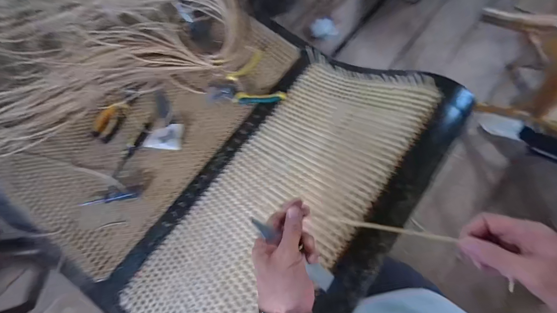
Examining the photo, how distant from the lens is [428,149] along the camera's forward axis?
0.460m

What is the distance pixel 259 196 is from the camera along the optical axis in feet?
1.590

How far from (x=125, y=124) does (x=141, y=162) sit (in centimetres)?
9.9

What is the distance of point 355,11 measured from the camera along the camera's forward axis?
59.79 inches

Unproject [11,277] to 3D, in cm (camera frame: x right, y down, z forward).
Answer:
(-120.3, 54.7, 109.9)

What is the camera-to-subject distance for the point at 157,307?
1.498 ft

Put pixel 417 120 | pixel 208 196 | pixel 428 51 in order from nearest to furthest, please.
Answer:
pixel 417 120 → pixel 208 196 → pixel 428 51

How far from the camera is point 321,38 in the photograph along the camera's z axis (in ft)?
4.901

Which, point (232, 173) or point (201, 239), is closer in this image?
point (201, 239)

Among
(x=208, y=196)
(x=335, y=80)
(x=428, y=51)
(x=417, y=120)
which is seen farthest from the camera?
(x=428, y=51)

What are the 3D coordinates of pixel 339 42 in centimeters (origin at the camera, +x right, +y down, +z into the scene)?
(38.2, -71.9, 153.0)

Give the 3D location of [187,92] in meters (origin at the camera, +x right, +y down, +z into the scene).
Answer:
(-0.215, -0.151, 0.575)

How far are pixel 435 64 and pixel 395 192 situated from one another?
145.8 cm

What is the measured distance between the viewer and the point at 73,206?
527 millimetres

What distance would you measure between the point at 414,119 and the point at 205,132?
43.5 centimetres

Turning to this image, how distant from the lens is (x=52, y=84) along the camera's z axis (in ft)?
1.860

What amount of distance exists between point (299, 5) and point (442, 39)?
877 millimetres

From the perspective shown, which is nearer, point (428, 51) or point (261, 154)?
point (261, 154)

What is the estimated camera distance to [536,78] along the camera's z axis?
1260mm

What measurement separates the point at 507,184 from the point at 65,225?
187.5 cm

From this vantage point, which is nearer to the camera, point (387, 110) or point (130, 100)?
point (387, 110)

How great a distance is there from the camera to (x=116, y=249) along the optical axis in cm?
50.3

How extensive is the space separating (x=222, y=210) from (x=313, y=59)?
428 millimetres
